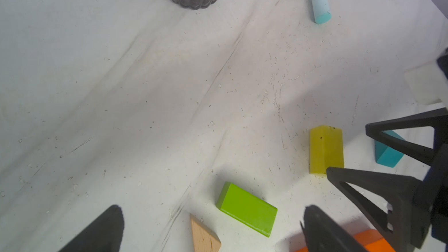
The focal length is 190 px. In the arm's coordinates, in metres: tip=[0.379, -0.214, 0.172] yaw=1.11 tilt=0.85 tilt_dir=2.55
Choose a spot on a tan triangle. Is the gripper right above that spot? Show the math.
Tan triangle: at (204, 244)
Going straight down, the gripper lands at: (198, 200)
Error right in the picture ≈ 0.007 m
Error up in the picture ≈ -0.038 m
Picture right, in the arm's axes = (cos(yaw), sin(yaw)) = (cos(1.11), sin(1.11)) = (0.445, 0.896)
Picture up, in the arm's axes = (-sin(yaw), cos(yaw)) = (-0.896, 0.445)
Move = error right × picture right + error up × picture up = 0.007 × (0.445, 0.896) + (-0.038) × (-0.896, 0.445) = (0.037, -0.011) m
New position = tip + move = (0.379, -0.214) + (0.037, -0.011) = (0.416, -0.225) m
Length of the move = √(0.037² + (-0.011)²) = 0.039 m
Lined up (within 0.02 m)? 0.039 ≥ 0.02, so no
